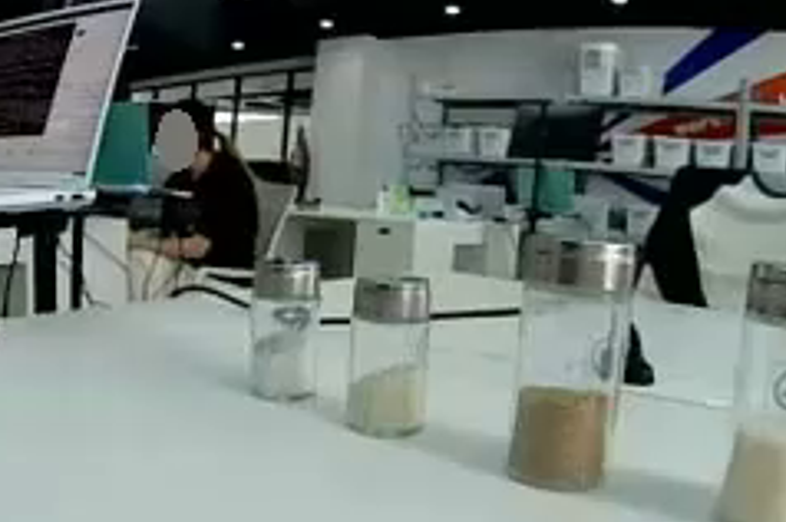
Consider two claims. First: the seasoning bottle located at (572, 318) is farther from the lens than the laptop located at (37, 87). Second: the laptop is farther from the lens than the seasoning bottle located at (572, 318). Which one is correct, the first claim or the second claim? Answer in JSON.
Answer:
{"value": "the second claim"}
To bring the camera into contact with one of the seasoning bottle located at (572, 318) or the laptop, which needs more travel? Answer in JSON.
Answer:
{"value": "the laptop"}
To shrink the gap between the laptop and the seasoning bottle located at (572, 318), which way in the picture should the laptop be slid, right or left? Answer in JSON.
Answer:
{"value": "right"}
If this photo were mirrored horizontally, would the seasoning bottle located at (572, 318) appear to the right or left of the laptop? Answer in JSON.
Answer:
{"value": "left"}
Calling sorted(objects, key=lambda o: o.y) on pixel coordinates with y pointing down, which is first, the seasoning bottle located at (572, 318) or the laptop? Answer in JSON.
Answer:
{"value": "the laptop"}
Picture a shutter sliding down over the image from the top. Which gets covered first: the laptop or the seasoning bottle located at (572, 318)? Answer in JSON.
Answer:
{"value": "the laptop"}
